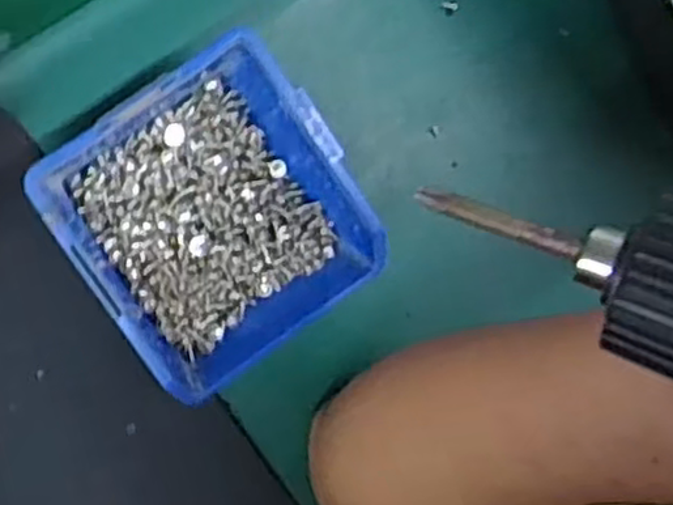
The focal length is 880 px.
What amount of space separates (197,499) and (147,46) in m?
0.21

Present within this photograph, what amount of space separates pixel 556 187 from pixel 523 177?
1.7 centimetres

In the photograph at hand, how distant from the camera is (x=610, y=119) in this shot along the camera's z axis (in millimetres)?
452

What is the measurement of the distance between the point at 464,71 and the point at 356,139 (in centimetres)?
6.3

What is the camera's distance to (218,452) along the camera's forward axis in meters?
0.42

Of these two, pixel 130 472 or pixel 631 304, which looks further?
pixel 130 472

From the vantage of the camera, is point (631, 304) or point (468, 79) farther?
point (468, 79)

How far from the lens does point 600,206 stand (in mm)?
457

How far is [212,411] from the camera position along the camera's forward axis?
417 mm

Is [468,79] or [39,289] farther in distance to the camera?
[468,79]

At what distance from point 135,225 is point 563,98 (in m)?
0.22

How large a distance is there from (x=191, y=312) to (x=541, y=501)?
176 mm

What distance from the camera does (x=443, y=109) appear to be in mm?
443

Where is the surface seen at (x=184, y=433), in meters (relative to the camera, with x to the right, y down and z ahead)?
(-0.072, 0.085, 0.414)

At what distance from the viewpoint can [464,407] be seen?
0.28 meters

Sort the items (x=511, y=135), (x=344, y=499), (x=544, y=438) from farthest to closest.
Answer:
(x=511, y=135)
(x=344, y=499)
(x=544, y=438)

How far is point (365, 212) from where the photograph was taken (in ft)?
1.23

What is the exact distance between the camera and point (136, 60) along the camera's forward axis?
398 mm

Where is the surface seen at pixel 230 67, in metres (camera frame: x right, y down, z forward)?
(-0.048, -0.082, 0.388)

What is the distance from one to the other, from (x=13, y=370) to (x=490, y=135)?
25.6cm

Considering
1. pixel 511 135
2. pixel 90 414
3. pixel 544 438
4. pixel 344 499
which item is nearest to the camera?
pixel 544 438

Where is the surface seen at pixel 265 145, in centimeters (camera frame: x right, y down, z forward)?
(-3.3, -4.9, 40.3)

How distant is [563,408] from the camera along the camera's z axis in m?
0.24
